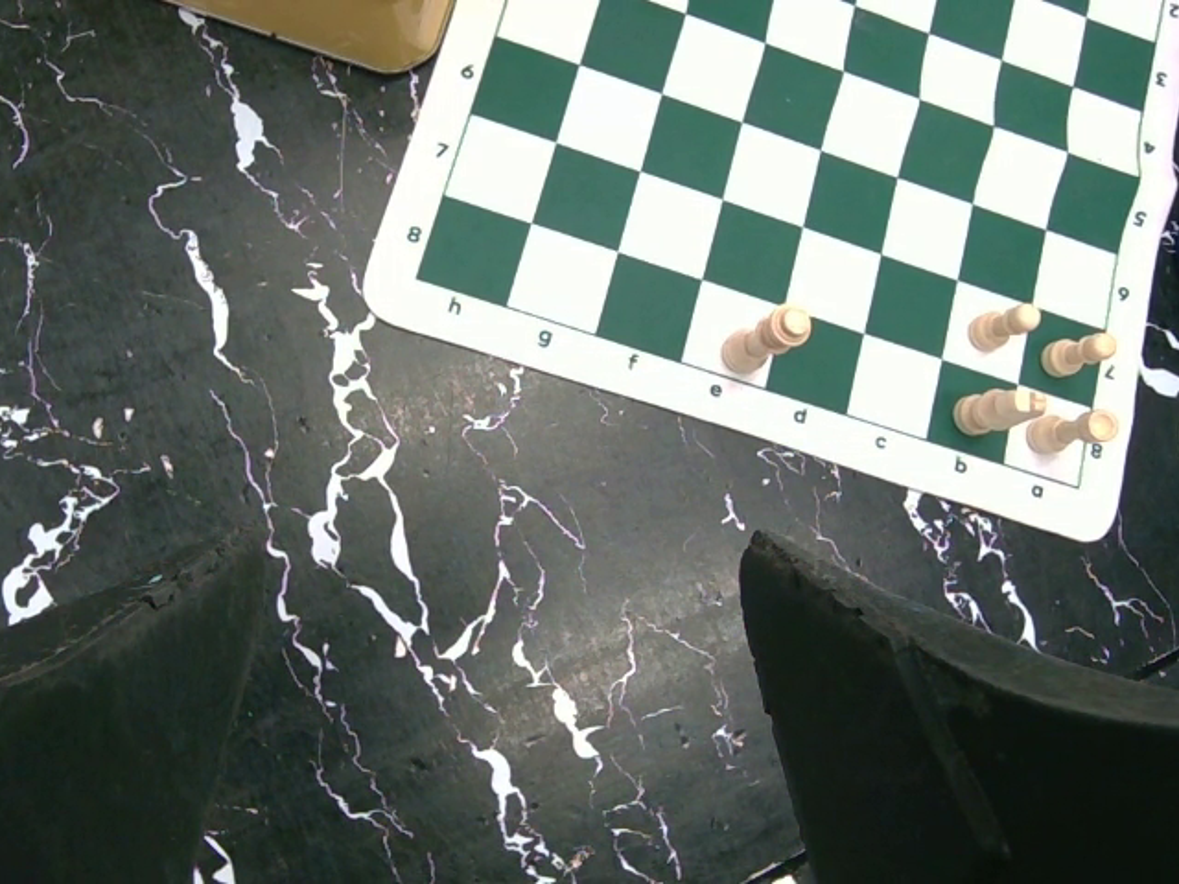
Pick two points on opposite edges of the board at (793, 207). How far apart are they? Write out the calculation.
Physical size ≈ 33.7 cm
Opposite edges: (413, 138), (1154, 273)
Size in pixels = √((1154 − 413)² + (273 − 138)²) = 753 px
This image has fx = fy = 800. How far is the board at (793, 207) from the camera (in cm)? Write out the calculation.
Distance = focal length × physical size ÷ size in pixels = 800 × 33.7 ÷ 753 = 35.8 cm
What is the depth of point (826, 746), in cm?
10.9
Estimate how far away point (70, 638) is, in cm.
9.1
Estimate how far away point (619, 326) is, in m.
0.321
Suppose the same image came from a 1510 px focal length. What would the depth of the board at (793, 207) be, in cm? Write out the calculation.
Distance = focal length × physical size ÷ size in pixels = 1510 × 33.7 ÷ 753 = 67.6 cm
